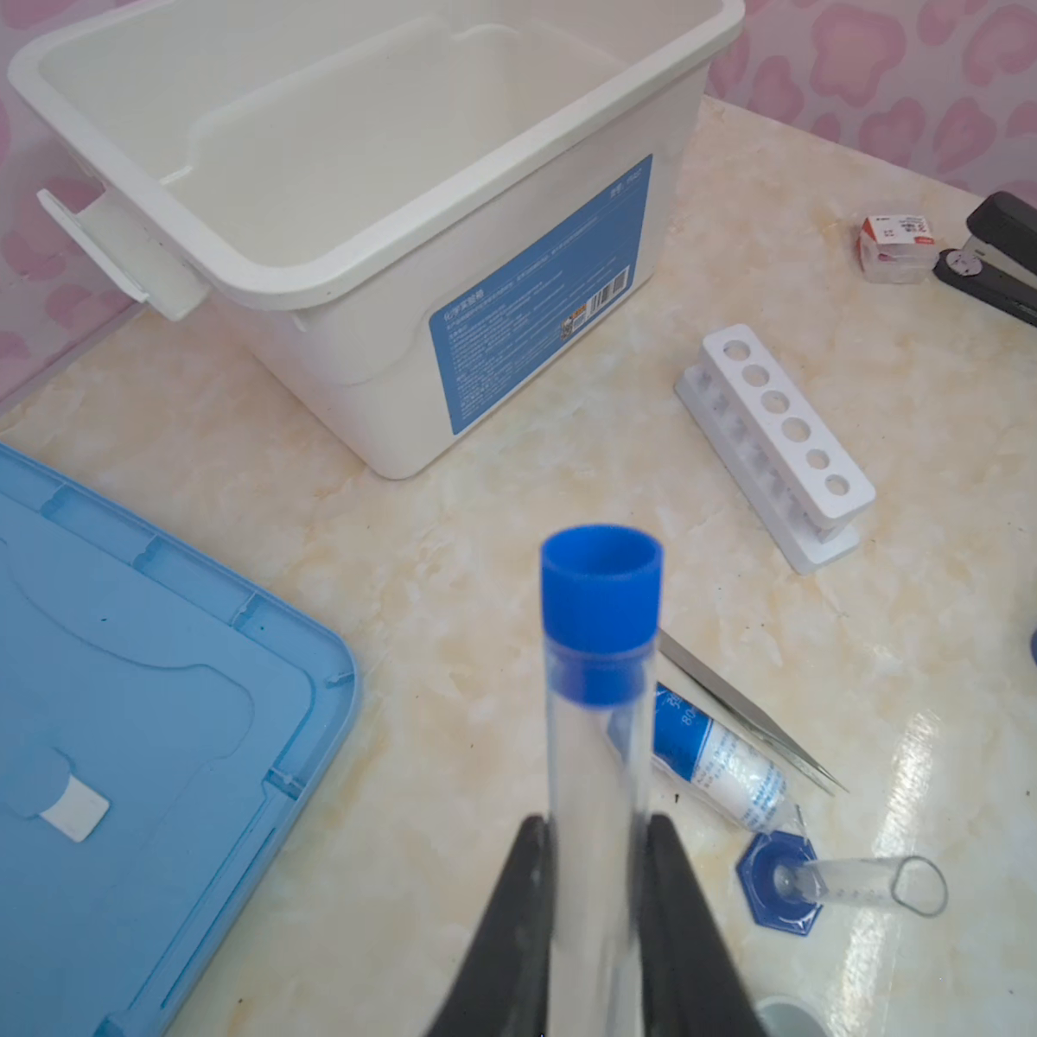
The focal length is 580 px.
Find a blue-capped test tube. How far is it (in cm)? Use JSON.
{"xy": [588, 977], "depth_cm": 8.6}
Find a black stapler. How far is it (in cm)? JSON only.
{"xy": [1021, 268], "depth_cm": 47.1}
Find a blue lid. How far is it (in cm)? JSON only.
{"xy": [70, 718], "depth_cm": 30.0}
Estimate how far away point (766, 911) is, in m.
0.28
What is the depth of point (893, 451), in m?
0.41
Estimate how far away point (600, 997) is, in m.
0.09
